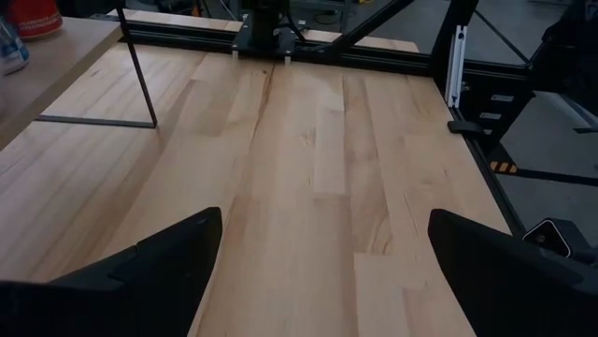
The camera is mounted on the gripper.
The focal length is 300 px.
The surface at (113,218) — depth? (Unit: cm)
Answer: 32.7 centimetres
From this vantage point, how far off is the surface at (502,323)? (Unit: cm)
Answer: 7.5 centimetres
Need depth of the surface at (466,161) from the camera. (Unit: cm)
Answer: 45.1 centimetres
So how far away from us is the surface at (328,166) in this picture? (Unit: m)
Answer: 0.416 metres
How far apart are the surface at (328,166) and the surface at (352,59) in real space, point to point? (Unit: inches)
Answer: 12.4 inches
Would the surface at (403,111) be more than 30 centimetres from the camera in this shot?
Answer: yes
